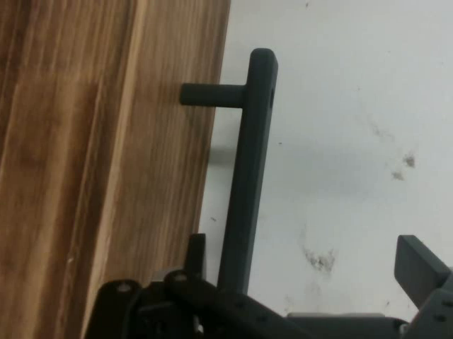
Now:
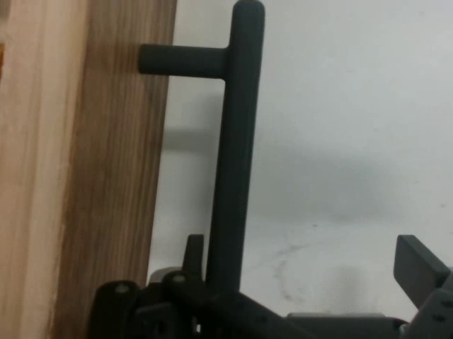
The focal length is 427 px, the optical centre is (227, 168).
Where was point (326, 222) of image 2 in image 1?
out of view
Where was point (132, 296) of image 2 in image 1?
on the gripper
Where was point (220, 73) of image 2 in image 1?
moved
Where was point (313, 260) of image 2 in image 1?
out of view
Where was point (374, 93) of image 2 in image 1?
out of view
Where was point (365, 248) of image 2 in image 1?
out of view
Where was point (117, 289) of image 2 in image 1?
on the gripper
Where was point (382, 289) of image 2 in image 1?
out of view
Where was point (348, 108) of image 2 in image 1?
out of view
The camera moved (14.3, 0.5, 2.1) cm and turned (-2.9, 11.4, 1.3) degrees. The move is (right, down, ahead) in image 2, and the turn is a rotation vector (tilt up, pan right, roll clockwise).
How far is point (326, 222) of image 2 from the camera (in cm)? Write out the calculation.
In image 1: out of view, so can't triangulate
Estimated depth ~ 25.3 cm
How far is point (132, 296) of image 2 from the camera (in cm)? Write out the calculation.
In image 1: it moves with the camera, so can't triangulate
Estimated depth ~ 11.7 cm
